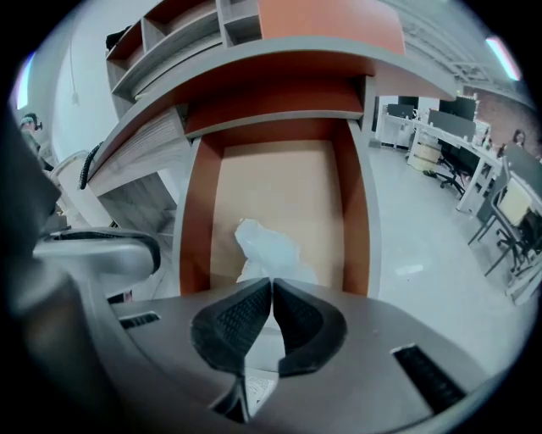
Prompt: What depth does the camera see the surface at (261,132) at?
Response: Its depth is about 15.7 cm.

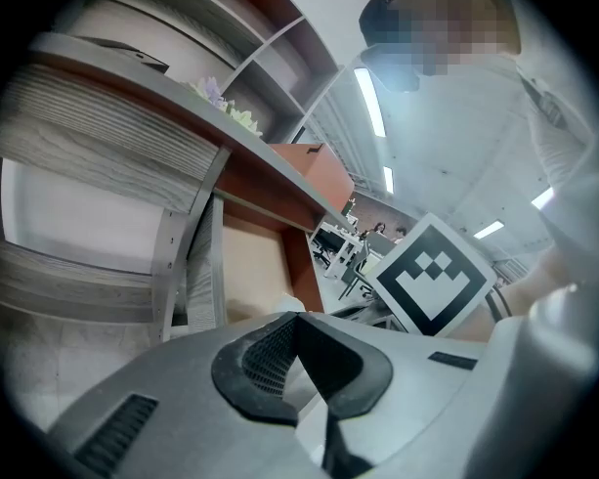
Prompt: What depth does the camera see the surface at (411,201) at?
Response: Its depth is about 390.9 cm.

